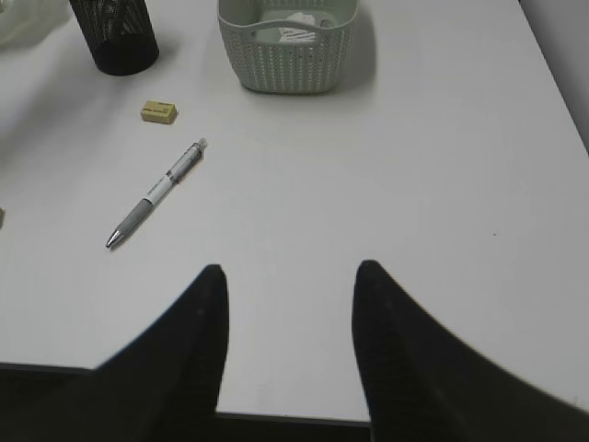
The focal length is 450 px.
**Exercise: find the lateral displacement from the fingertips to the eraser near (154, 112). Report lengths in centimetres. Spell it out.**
Fourteen centimetres to the left.

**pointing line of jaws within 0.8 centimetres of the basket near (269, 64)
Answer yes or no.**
No.

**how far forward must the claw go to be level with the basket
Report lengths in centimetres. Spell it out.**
Forty centimetres.

